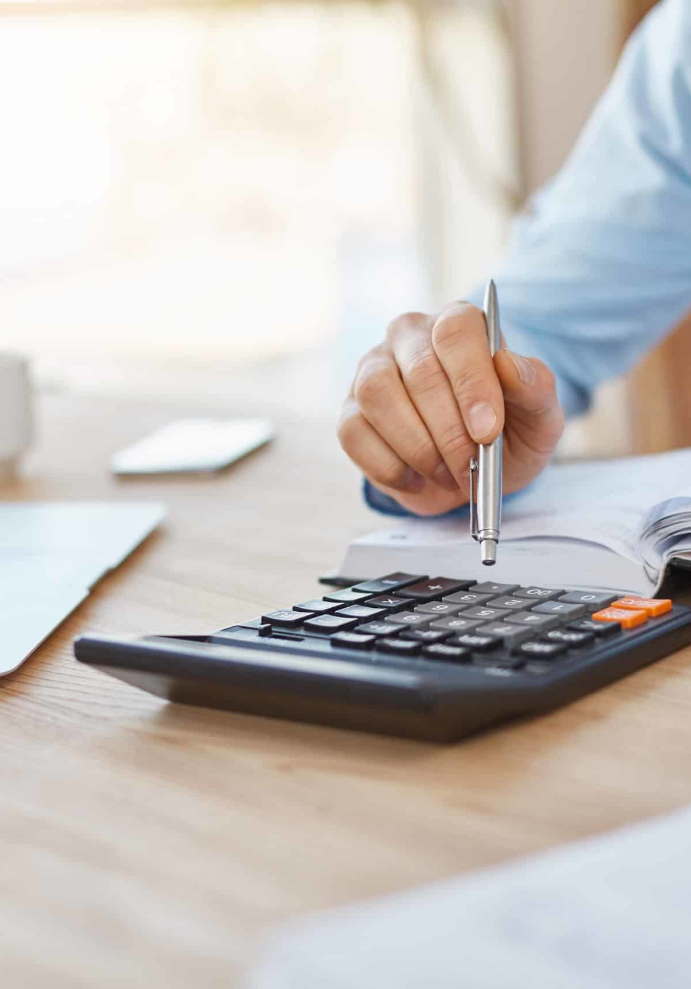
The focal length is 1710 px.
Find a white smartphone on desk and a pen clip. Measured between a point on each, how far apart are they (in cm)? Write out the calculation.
White smartphone on desk: at (192, 447), depth ≈ 119.6 cm
Pen clip: at (474, 497), depth ≈ 78.0 cm
Gap across the image ≈ 17.0 cm
Depth gap = 119.6 - 78.0 = 41.6 cm
Total distance = sqrt(gap across the image^2 + depth gap^2) = sqrt(17.0^2 + 41.6^2) = 44.9 cm
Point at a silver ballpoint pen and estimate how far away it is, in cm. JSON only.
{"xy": [488, 460], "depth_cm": 78.4}
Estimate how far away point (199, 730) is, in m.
0.65
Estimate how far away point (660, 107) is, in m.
1.28
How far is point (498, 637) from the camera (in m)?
0.65
